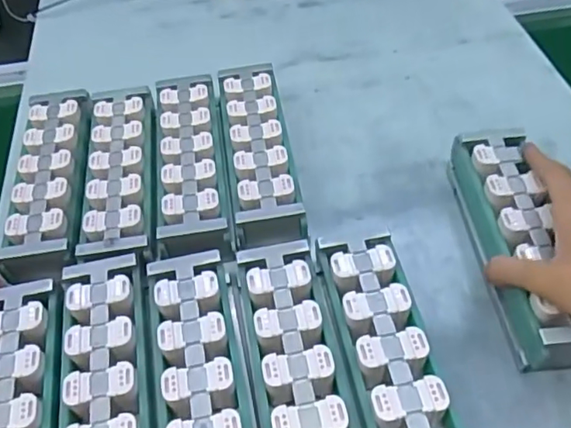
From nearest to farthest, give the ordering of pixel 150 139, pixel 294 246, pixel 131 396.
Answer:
1. pixel 131 396
2. pixel 294 246
3. pixel 150 139

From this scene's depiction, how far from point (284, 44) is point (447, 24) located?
0.19 metres

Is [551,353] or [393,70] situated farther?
[393,70]

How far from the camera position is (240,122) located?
0.49 m

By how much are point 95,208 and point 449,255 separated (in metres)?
0.28

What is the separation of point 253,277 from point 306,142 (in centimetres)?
18.5

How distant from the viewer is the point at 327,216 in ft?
1.53

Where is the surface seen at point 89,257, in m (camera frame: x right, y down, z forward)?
(-0.145, 0.032, 0.406)

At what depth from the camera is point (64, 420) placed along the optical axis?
0.34 m

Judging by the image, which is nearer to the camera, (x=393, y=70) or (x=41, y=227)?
(x=41, y=227)

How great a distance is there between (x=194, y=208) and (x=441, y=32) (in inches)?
14.72

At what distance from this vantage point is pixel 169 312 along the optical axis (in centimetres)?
37.3

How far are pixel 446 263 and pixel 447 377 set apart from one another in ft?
0.31

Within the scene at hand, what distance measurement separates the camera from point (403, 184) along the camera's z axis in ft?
1.59

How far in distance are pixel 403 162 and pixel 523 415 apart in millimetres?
235

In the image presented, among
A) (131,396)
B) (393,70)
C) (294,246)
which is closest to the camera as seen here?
(131,396)

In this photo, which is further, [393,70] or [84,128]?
[393,70]

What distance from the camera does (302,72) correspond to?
0.60 metres

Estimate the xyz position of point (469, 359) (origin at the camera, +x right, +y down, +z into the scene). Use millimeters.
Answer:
(127, 101, 386)

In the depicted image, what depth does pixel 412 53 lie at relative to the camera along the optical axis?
0.61 metres

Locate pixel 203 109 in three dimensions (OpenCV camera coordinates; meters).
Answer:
(-0.075, -0.095, 0.503)

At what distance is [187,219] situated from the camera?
0.42 m

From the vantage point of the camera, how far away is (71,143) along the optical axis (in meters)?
0.49
